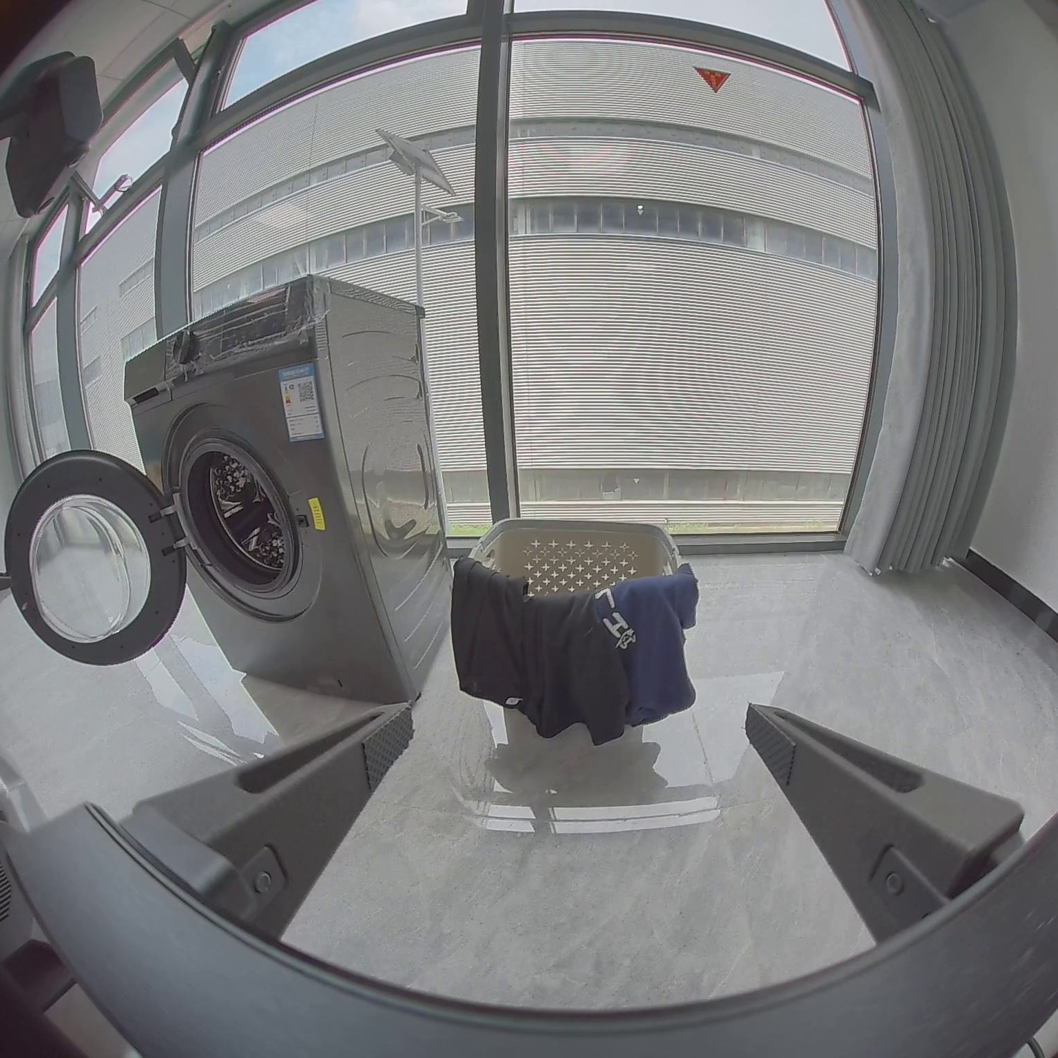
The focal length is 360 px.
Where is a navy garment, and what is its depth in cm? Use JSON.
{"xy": [649, 612], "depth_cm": 53.4}
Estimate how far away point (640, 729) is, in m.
0.677
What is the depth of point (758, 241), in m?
0.938
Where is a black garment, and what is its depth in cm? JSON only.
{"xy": [543, 659], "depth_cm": 58.1}
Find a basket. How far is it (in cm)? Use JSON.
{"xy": [557, 552], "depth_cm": 81.7}
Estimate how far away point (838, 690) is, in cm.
70.6
